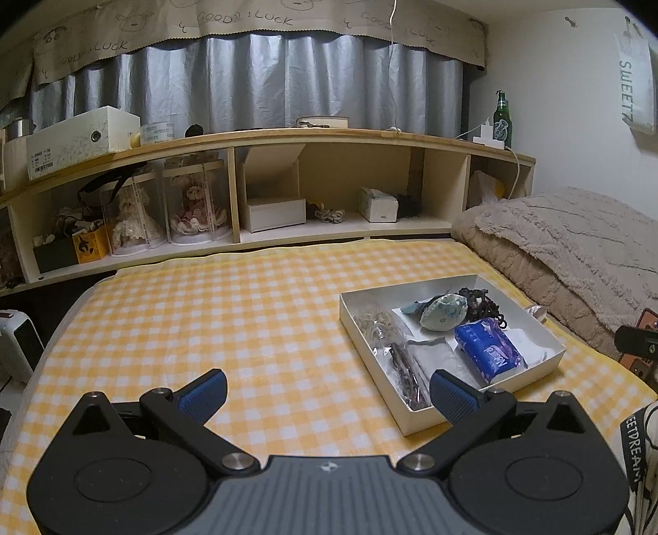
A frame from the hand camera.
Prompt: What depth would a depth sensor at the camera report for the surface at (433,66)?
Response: The photo places the surface at (433,66) at a depth of 918 millimeters.

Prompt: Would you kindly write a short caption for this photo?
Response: A black gripper faces a yellow checked surface in a room with a curved wooden shelf.

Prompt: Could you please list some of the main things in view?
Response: Checked cloth, open box, shelf, dolls, curtain, bottle, bedding, gripper

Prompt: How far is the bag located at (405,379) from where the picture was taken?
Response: The camera is separated from the bag located at (405,379) by 403 millimeters.

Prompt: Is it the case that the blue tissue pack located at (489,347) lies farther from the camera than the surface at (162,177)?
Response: No

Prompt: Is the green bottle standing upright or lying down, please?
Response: The green bottle is standing upright.

